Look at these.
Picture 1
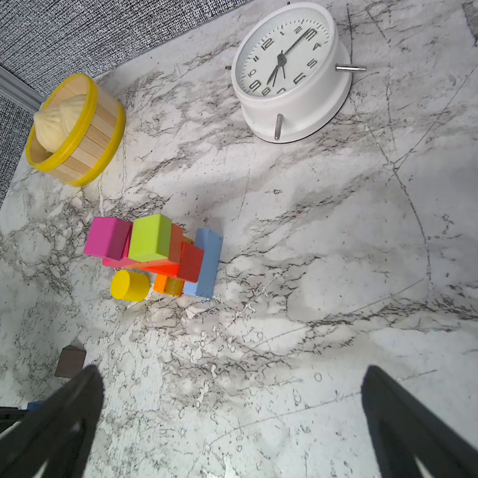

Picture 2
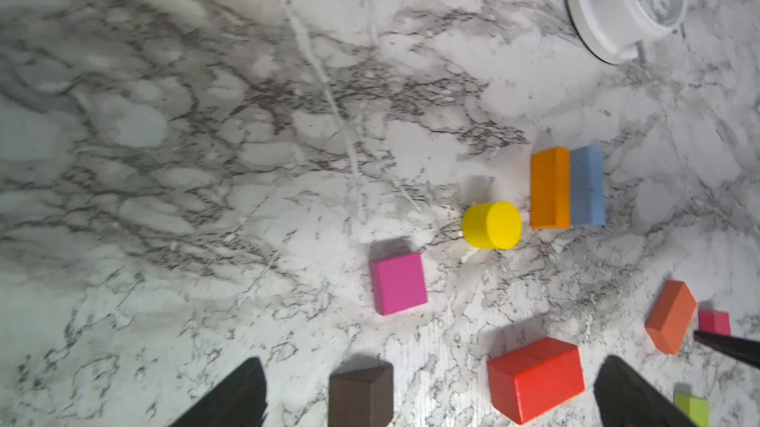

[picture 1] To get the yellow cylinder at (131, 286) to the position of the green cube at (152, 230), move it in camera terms 1.9 inches to the right, 2.2 inches up and 3.2 inches back.
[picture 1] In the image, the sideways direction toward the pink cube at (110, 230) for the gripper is left.
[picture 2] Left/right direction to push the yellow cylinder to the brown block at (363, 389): left.
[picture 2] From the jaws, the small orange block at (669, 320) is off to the right as seen in the photo.
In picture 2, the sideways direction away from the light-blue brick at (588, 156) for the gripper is left.
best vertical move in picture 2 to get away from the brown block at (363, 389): up
